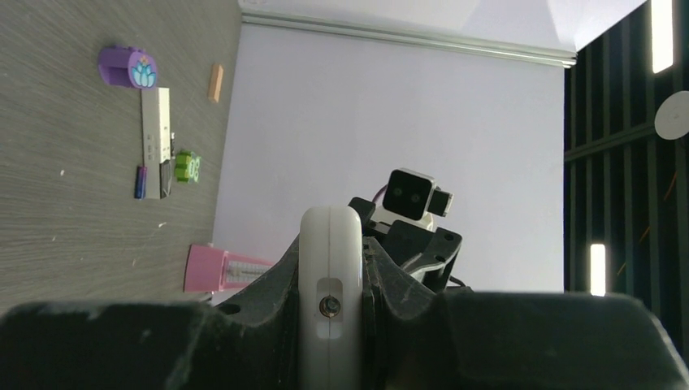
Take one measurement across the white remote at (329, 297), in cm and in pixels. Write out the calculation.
Real size ≈ 1.5 cm
Endpoints: (300, 297), (361, 297)
Apparent size = 361 - 300 = 61 px
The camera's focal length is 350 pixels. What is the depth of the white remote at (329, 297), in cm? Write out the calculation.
Distance = focal length · real size / apparent size = 350 · 1.5 / 61 = 8.6 cm
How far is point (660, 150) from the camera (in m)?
1.894
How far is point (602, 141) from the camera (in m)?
2.251
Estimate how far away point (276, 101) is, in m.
0.921
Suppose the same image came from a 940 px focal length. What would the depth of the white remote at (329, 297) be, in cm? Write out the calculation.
Distance = focal length · real size / apparent size = 940 · 1.5 / 61 = 23.1 cm
